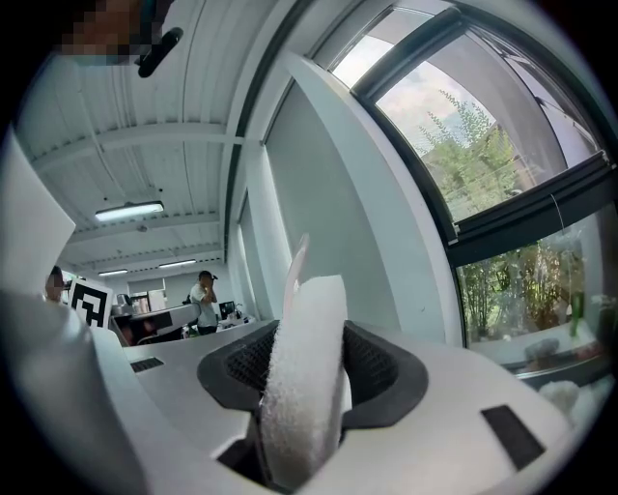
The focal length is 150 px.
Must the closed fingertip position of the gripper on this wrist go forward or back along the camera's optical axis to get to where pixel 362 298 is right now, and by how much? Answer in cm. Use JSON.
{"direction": "forward", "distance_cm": 51.5}

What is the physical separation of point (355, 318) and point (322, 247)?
0.413 meters

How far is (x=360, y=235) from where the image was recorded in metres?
0.595

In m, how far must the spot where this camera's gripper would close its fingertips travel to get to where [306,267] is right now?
0.879

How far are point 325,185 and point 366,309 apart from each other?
2.106 feet

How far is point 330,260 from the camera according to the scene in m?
0.772

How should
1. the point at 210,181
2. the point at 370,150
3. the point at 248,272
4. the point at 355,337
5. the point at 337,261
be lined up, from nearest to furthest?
the point at 355,337 < the point at 370,150 < the point at 337,261 < the point at 210,181 < the point at 248,272

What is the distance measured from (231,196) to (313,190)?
87.45 inches

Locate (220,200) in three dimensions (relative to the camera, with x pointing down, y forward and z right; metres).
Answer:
(-0.876, 2.385, -1.632)

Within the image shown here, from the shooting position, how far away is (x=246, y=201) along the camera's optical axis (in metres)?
2.341

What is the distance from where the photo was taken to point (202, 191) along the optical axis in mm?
2261

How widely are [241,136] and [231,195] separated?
47.42 inches

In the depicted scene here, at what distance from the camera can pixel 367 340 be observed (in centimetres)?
6.7

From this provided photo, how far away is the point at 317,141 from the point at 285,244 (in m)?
0.760

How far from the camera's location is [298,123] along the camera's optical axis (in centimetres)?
84.4

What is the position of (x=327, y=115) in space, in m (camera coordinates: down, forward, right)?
(-0.435, 0.382, 0.060)

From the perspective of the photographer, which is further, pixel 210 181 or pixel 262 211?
pixel 210 181

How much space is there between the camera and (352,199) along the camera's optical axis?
0.601 m

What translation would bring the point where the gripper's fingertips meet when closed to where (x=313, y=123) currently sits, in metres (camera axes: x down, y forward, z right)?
(-0.810, 0.623, 0.030)

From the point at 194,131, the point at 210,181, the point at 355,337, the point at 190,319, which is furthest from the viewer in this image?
the point at 210,181

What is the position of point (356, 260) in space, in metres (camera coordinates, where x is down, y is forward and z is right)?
(0.054, 0.626, 0.208)

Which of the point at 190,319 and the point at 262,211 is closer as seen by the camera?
the point at 190,319

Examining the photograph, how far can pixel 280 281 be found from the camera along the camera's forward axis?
1.064 meters

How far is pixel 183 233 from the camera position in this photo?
3.270 m

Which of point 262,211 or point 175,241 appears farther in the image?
point 175,241

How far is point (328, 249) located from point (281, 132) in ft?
3.591

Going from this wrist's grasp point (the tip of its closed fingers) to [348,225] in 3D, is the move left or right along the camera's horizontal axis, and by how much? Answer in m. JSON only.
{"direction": "right", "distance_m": 0.181}
